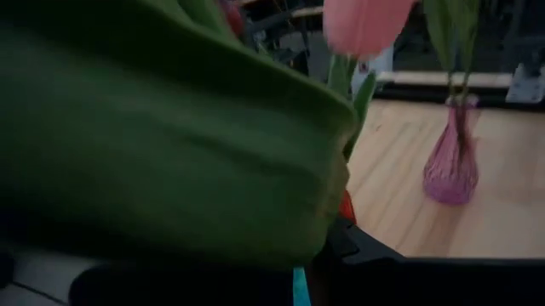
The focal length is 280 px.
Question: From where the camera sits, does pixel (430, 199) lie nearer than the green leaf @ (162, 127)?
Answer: nope

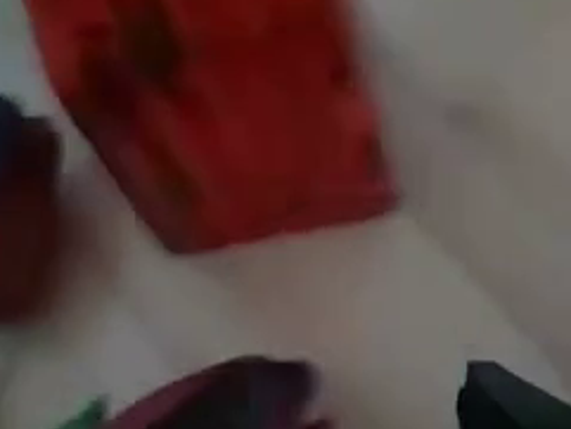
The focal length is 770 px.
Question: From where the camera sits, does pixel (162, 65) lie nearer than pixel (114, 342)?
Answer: yep

